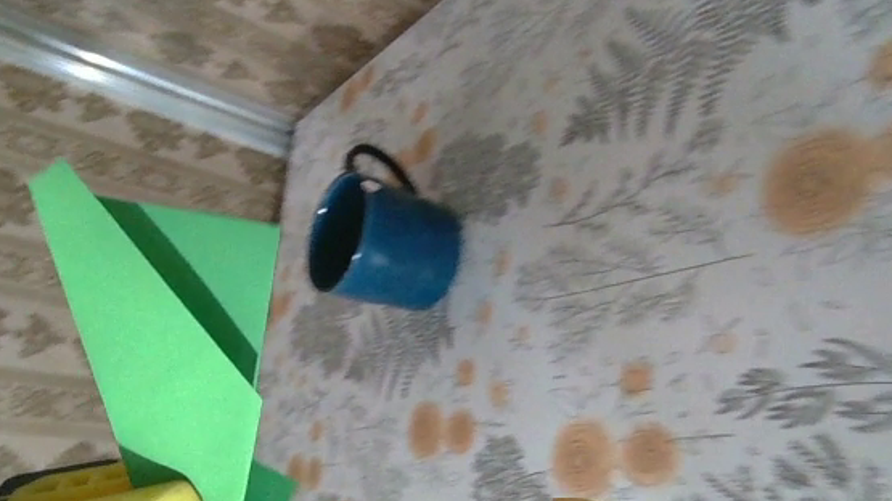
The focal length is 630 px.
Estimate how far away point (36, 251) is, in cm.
69.0
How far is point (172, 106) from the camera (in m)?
0.786
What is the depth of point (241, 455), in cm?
22.7
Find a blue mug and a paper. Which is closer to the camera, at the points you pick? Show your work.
Blue mug: at (384, 244), depth: about 41.3 cm
Paper: at (151, 325), depth: about 20.7 cm
Depths: 20.7 < 41.3
Closer to the camera: paper
